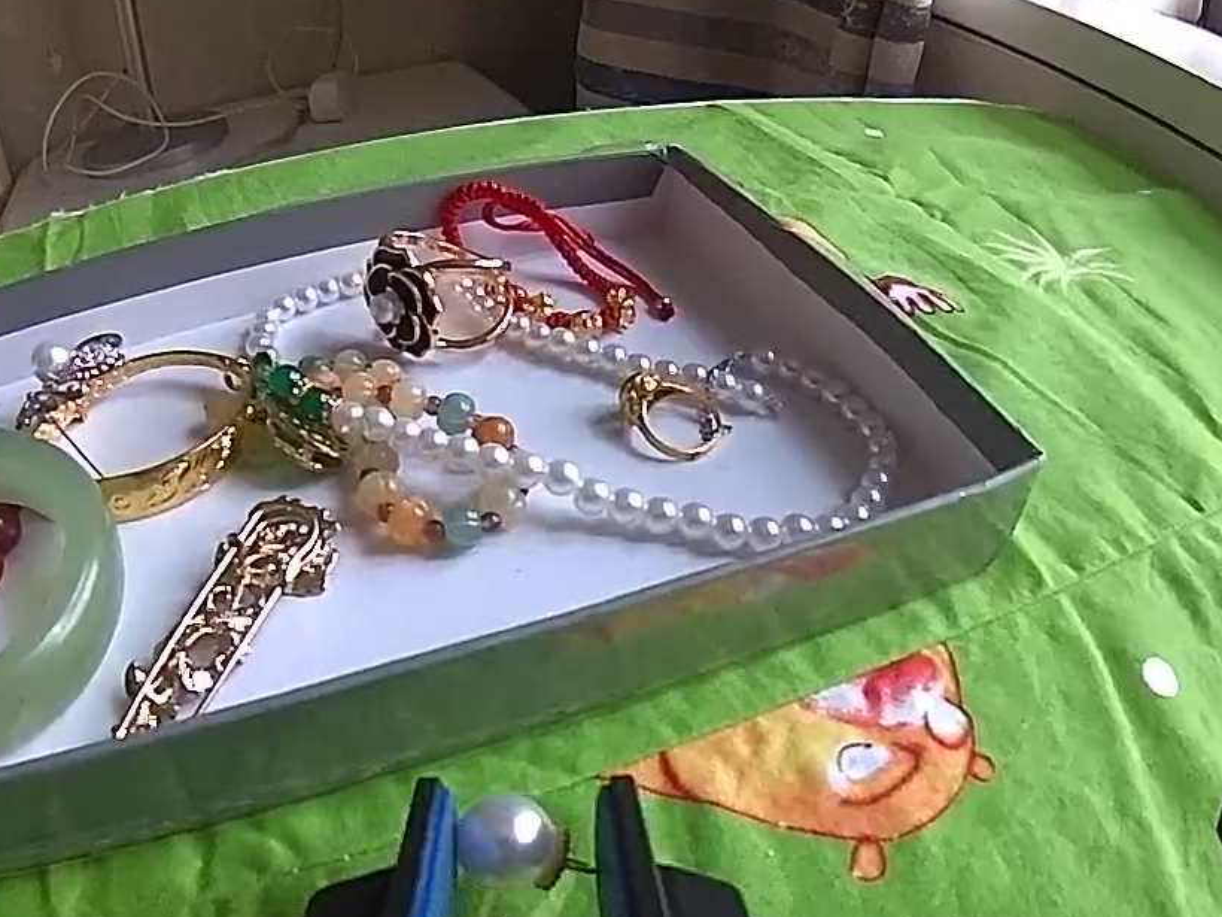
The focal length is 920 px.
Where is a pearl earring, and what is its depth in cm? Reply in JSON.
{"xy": [510, 841], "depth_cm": 12.6}
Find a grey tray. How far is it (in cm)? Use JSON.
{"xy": [383, 752], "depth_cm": 14.5}
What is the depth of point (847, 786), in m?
0.150
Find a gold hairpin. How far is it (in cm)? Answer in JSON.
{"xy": [234, 618], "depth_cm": 16.9}
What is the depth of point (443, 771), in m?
0.154
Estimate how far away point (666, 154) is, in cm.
26.7
